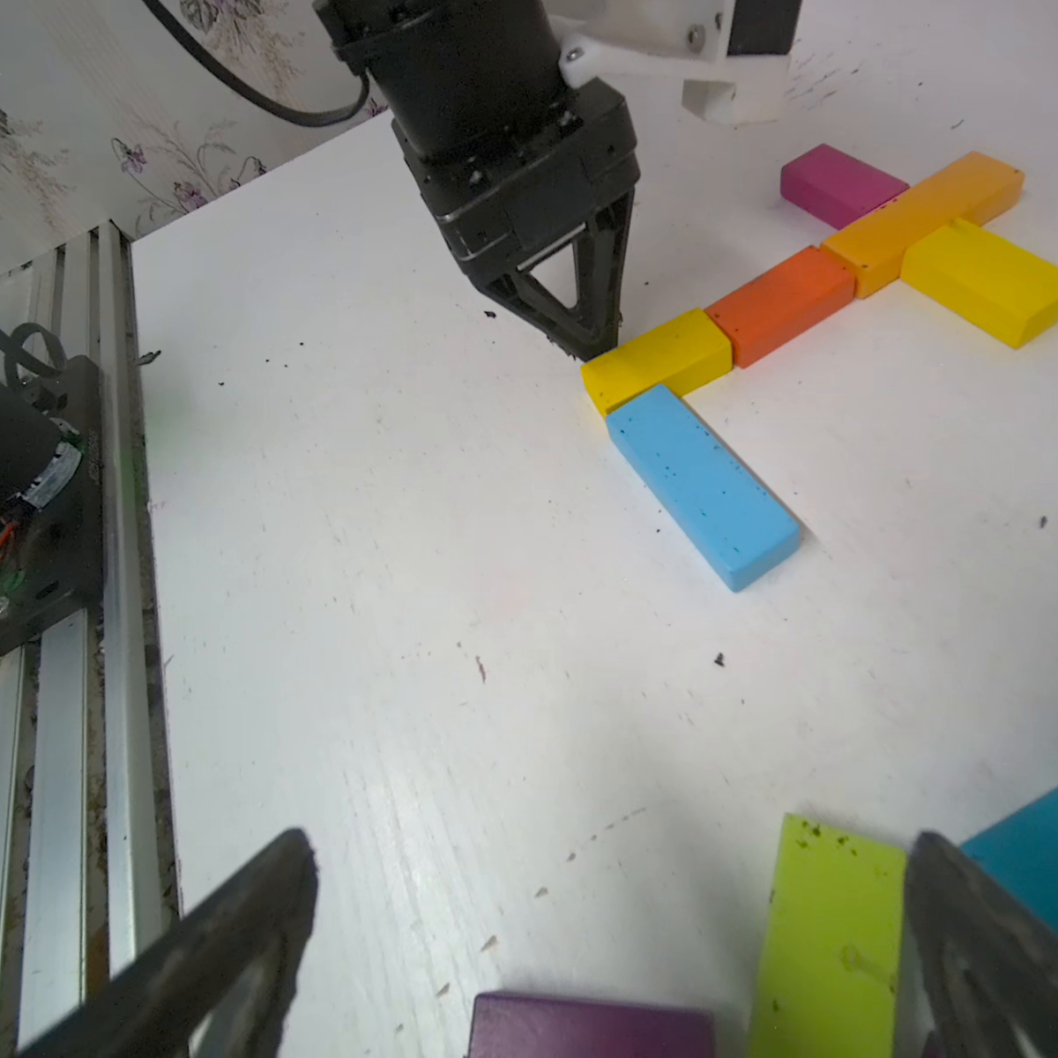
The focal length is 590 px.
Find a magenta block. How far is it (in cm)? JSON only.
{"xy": [839, 183], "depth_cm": 29.4}
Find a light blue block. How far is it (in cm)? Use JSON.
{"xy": [701, 485], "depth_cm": 21.7}
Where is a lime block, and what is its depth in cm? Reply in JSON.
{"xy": [830, 925], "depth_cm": 14.1}
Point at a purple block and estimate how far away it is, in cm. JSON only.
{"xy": [592, 1025], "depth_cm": 14.2}
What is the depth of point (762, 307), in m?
0.261
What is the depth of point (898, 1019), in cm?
13.9
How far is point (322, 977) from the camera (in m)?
0.172
